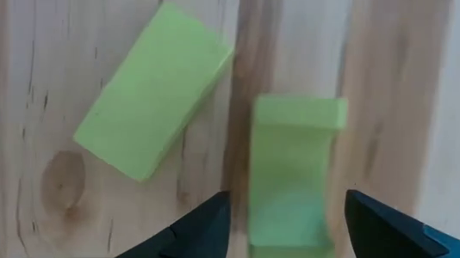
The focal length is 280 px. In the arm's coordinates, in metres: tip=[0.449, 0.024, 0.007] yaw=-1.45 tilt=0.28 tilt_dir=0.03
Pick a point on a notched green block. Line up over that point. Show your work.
Notched green block: pixel (291, 179)
Going straight down, the gripper lands at: (292, 202)
Gap right in the picture ~ -0.001 m
Gap up in the picture ~ 0.010 m
Picture right, in the arm's axes = (cos(yaw), sin(yaw)) = (cos(-1.45), sin(-1.45)) = (0.121, -0.993)
Picture up, in the arm's axes = (-sin(yaw), cos(yaw)) = (0.993, 0.121)
Move = gap right * picture right + gap up * picture up = -0.001 * (0.121, -0.993) + 0.010 * (0.993, 0.121) = (0.010, 0.002) m
Target = tip + move = (0.449, 0.024) + (0.010, 0.002) = (0.459, 0.026) m
Length of the move = sqrt(0.010**2 + 0.002**2) = 0.010 m
Lined up to begin with (within 0.02 m)? 0.010 < 0.02, so yes
